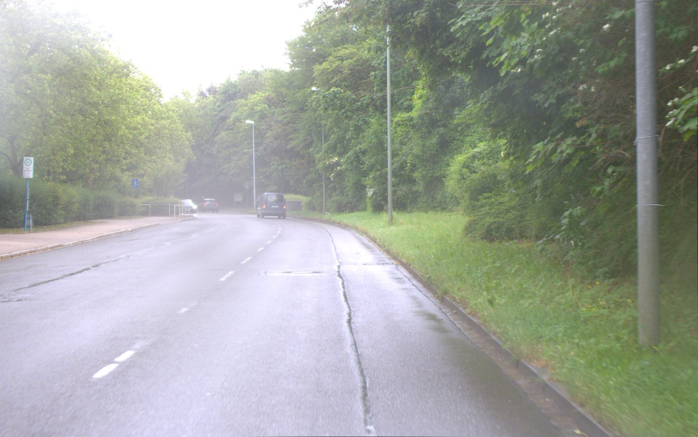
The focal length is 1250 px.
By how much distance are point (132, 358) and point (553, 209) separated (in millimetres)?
14434

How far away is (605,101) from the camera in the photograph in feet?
48.0

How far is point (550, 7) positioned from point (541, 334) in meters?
3.77

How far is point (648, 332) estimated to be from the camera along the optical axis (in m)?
9.91

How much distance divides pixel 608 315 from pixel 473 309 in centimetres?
329

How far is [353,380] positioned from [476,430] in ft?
7.42

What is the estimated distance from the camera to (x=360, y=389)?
382 inches

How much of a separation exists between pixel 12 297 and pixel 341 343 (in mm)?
8095

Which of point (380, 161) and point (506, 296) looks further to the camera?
point (380, 161)

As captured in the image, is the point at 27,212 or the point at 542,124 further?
the point at 27,212

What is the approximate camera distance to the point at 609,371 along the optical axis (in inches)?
351

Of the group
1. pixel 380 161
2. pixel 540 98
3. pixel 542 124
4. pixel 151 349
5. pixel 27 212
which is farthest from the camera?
pixel 380 161

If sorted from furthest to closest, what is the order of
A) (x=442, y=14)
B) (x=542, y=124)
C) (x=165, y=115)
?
(x=165, y=115) → (x=542, y=124) → (x=442, y=14)

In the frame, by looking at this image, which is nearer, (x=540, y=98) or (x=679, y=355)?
(x=679, y=355)

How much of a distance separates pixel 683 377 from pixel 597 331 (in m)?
2.95

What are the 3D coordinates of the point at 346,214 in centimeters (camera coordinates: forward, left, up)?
(7300, 0, -1)

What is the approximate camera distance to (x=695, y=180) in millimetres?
12773

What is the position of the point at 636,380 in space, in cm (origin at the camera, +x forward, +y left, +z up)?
(827, -192, -110)

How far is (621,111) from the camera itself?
1345 centimetres

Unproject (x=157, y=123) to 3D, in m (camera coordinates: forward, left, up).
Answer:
(78.37, 11.90, 5.66)

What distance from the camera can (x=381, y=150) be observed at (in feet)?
250

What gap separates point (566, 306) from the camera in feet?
43.0

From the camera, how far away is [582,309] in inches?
490
